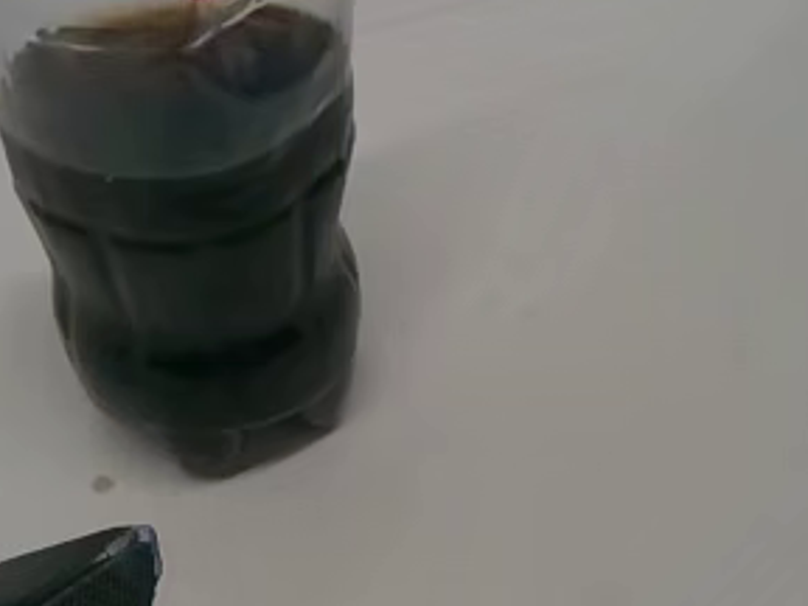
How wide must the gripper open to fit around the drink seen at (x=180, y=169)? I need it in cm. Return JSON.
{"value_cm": 5.3}

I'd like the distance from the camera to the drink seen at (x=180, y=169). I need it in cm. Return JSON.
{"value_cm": 17.7}

